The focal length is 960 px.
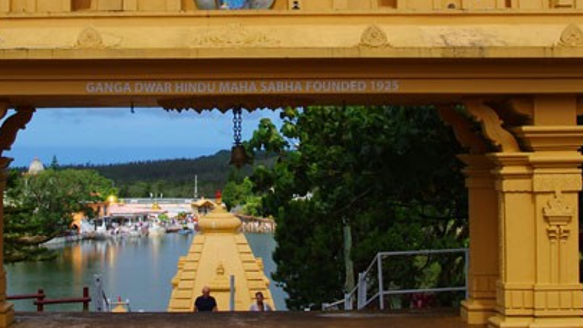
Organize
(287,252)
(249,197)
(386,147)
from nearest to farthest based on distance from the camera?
(386,147)
(287,252)
(249,197)

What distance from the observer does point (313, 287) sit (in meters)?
20.6

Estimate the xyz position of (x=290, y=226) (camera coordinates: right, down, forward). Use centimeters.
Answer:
(-2, 125, 1942)

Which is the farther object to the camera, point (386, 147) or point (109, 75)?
point (386, 147)

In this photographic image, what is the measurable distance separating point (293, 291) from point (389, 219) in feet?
12.8

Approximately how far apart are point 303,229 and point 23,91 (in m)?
11.6

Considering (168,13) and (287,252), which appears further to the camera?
(287,252)

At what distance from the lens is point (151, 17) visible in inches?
345

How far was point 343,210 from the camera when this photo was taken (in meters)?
16.9

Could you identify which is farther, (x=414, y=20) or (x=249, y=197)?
(x=249, y=197)

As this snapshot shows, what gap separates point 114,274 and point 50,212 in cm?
606

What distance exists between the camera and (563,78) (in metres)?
8.71

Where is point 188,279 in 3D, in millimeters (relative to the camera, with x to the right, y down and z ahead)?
(-1826, 2048, 17179)

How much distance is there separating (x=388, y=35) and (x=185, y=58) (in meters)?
1.88

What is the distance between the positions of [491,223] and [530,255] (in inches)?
54.4

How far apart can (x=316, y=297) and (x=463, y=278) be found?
3188 millimetres

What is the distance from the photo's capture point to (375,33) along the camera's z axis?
8457 mm

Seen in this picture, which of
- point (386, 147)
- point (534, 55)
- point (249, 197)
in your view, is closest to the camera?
point (534, 55)

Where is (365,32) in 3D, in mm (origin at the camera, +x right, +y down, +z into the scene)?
(650, -1157, 8476)

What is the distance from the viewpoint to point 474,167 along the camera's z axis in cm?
1018

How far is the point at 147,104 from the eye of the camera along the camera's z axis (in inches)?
373

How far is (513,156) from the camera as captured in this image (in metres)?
8.86

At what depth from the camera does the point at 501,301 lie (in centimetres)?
901
